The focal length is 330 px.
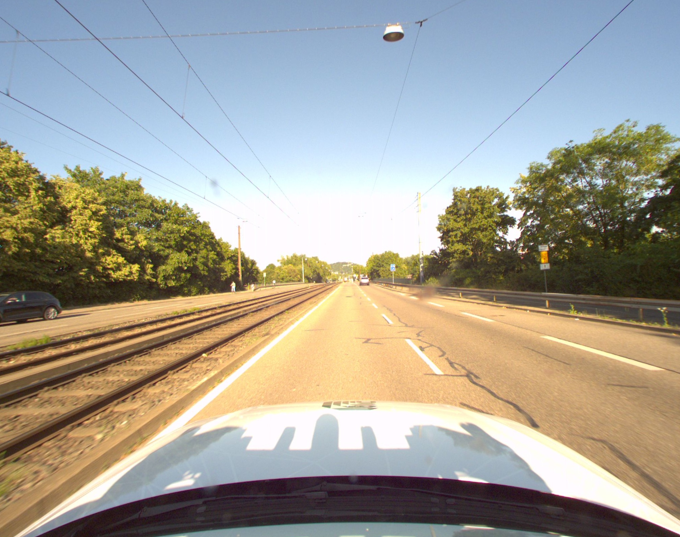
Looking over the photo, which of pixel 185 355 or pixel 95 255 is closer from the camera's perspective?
pixel 185 355

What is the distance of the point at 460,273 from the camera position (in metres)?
31.0

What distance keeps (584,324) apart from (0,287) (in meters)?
31.5

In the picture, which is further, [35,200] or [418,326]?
[35,200]

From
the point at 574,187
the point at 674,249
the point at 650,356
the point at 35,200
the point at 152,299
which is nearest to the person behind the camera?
the point at 650,356

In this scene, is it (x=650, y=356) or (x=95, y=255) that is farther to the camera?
(x=95, y=255)

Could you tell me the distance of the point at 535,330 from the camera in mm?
8833

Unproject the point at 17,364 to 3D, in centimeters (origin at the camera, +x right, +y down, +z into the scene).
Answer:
(-593, 175, 610)

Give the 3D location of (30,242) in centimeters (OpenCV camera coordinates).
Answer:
(-2073, -171, 2240)

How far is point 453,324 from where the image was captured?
10.4 metres

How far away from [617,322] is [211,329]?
12.5m

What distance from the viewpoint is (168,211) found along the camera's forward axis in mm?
44696

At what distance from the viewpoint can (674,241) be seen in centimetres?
1303

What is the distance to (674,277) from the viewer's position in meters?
12.2

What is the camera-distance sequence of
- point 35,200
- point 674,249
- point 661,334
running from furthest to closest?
point 35,200, point 674,249, point 661,334

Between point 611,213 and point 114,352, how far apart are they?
23847mm

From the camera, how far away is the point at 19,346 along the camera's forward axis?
8315mm

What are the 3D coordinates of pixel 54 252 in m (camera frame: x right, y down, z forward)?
(-20.50, -1.14, 23.95)

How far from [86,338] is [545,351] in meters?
11.8

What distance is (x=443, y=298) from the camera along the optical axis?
22607mm

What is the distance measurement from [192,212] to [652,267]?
153 feet

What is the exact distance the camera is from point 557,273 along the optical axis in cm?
1796

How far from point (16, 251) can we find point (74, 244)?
5400 mm
